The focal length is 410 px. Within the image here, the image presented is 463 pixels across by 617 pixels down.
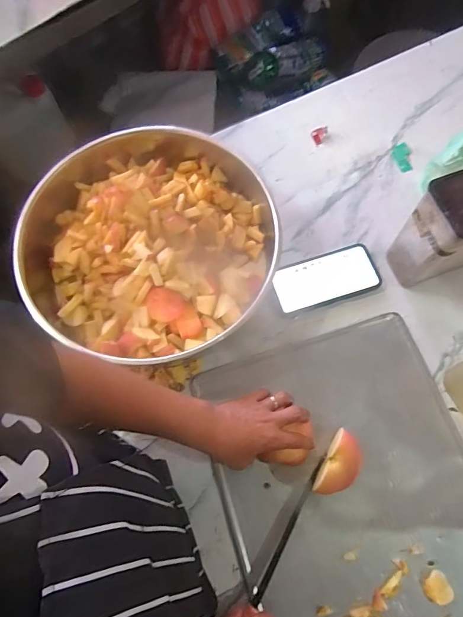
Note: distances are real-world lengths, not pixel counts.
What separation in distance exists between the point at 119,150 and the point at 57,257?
7.94 inches

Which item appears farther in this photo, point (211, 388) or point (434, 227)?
point (211, 388)

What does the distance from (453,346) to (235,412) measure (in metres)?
0.349

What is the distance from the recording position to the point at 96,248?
1.951ft

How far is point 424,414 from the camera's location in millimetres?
555

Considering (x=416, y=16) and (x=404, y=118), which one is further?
(x=416, y=16)

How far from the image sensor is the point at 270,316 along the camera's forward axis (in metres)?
0.621

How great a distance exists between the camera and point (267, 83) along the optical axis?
1648 mm

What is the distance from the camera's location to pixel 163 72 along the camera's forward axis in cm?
169.0

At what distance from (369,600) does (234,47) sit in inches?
70.89

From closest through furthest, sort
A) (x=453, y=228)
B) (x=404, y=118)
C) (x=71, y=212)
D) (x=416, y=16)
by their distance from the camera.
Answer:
(x=453, y=228), (x=71, y=212), (x=404, y=118), (x=416, y=16)

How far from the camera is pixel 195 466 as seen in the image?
564 mm

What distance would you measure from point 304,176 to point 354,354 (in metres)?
0.329

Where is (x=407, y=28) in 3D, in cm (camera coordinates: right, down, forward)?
(70.9, -112.9, 164.4)

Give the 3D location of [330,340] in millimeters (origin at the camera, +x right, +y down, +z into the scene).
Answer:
(148, 48, 608)

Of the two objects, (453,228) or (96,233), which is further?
(96,233)

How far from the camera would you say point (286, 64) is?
160.1cm

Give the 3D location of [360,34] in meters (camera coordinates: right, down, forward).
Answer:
(0.512, -1.090, 1.621)

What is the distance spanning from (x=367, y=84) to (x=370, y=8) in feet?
3.735

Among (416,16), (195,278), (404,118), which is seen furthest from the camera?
(416,16)

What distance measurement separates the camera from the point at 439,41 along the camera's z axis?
2.679ft

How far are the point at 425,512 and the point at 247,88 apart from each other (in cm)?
161.3

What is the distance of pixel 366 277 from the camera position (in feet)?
2.084
